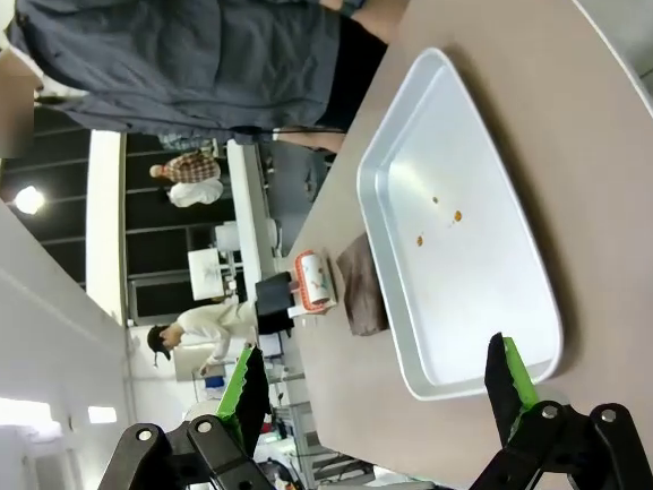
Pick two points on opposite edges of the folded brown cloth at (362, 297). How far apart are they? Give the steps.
Physical size: about 16.4 cm
Edges: (349, 244), (371, 334)
Size in the image = sqrt((371 - 349)^2 + (334 - 244)^2) = 93 px
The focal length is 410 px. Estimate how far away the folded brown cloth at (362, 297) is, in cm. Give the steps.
Distance from the camera = focal length * physical size / size in the image = 410 * 16.4 / 93 = 72.3 cm
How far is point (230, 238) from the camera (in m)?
5.284
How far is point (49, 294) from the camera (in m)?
3.239
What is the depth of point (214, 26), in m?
0.583
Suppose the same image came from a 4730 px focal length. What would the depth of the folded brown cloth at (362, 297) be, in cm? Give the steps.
Distance from the camera = focal length * physical size / size in the image = 4730 * 16.4 / 93 = 834.1 cm
